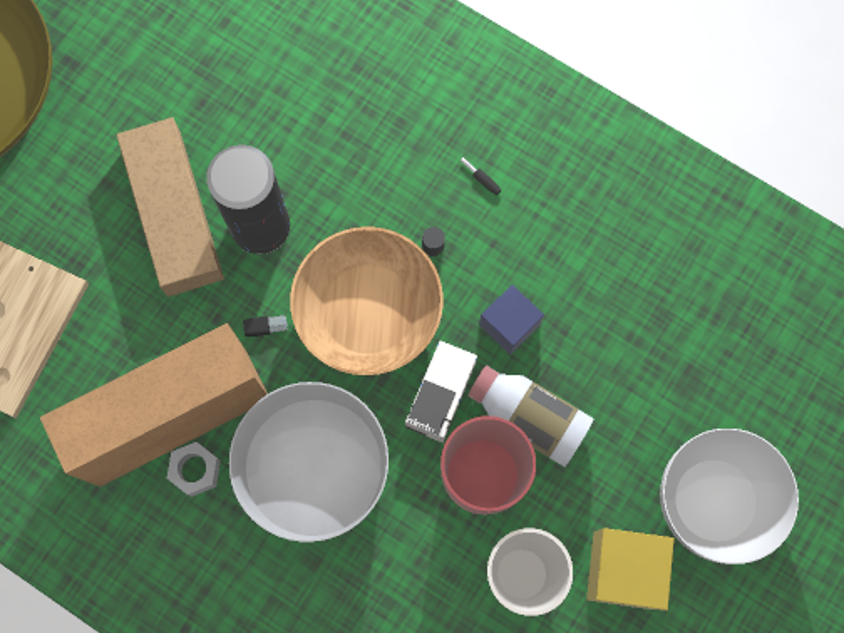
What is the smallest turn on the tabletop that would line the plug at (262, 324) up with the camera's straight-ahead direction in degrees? 81
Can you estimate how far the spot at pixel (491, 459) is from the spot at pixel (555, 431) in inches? 3
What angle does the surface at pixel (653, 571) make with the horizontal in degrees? 0
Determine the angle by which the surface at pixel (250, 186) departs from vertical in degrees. 89
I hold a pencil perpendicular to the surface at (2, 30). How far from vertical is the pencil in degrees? 0
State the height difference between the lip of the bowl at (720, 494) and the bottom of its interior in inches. 2
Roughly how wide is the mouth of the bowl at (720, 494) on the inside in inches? 4
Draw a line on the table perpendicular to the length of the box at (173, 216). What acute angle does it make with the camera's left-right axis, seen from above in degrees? 19
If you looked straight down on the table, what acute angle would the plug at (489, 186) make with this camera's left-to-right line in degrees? 44
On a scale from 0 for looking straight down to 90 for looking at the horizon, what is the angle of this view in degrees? 13
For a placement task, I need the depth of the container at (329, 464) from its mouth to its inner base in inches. 2
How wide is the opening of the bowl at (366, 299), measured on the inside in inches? 5
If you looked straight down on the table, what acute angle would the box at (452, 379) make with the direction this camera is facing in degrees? 21
